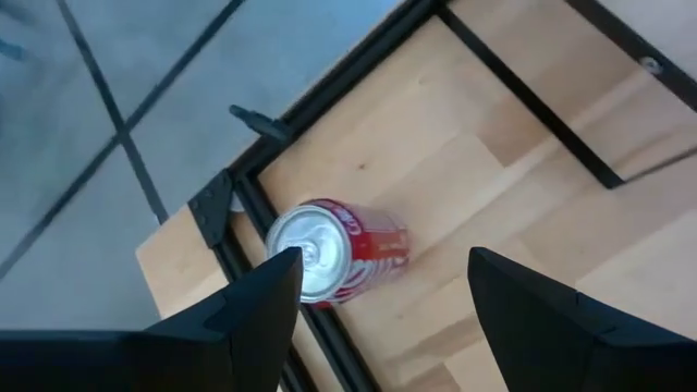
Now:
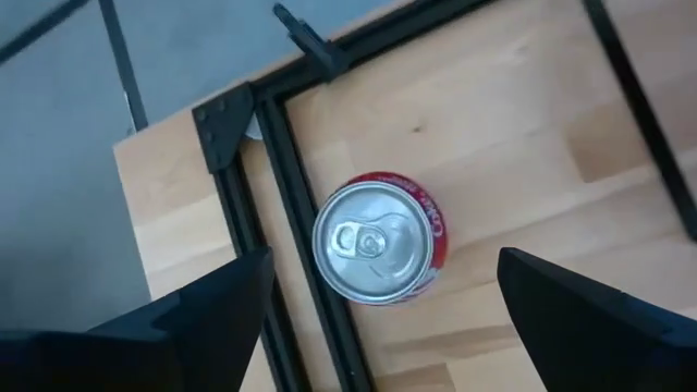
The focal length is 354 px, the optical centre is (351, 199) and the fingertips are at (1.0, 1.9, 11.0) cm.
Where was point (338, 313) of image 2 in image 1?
[336, 340]
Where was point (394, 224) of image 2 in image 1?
[321, 235]
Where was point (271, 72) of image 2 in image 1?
[240, 156]
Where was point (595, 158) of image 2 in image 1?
[506, 145]
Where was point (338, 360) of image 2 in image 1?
[346, 384]
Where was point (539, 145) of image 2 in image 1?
[459, 148]
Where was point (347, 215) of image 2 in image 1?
[289, 238]
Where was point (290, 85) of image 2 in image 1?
[256, 162]
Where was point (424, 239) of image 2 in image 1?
[342, 239]
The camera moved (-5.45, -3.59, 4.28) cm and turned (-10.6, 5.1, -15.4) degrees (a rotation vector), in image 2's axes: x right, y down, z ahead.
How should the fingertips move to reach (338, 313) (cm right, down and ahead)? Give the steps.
Match in image 1: (336, 340)
Lens distortion: small
Without the rotation = (336, 340) rotated by (10.6, -5.1, 15.4) degrees = (279, 258)
Parallax in x = 279 - 338 = -59 px
Pixels from centre = 279 - 351 = -72 px
Depth = (focal length · move right - pixels from centre · move ahead) / parallax = (354 · (-5.45) - (-72) · 4.28) / (-59) = (-1929.3 - (-308.16)) / (-59) = -1621.14 / (-59) = 27.5 cm
Right of the camera = (x - centre x) · depth / focal length = (338 - 351) · 27.5 / 354 = -1.0 cm
Down from the camera = (y - centre y) · depth / focal length = (313 - 199) · 27.5 / 354 = 8.9 cm
From the fingertips = (right, down, depth) - fingertips = (-1.0, 8.9, 27.5) - (1.0, 1.9, 11.0) = (-2.0, 7.0, 16.5) cm
Is that point where the fingertips would close? no
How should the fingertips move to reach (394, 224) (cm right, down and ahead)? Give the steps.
Match in image 1: (321, 235)
Lens distortion: small
Without the rotation = (321, 235) rotated by (10.6, -5.1, 15.4) degrees = (289, 156)
Parallax in x = 289 - 394 = -105 px
Pixels from centre = 289 - 351 = -62 px
Depth = (focal length · move right - pixels from centre · move ahead) / parallax = (354 · (-5.45) - (-62) · 4.28) / (-105) = (-1929.3 - (-265.36)) / (-105) = -1663.94 / (-105) = 15.8 cm
Right of the camera = (x - centre x) · depth / focal length = (394 - 351) · 15.8 / 354 = 1.9 cm
Down from the camera = (y - centre y) · depth / focal length = (224 - 199) · 15.8 / 354 = 1.1 cm
From the fingertips = (right, down, depth) - fingertips = (1.9, 1.1, 15.8) - (1.0, 1.9, 11.0) = (0.9, -0.8, 4.8) cm
Is that point where the fingertips would close? no
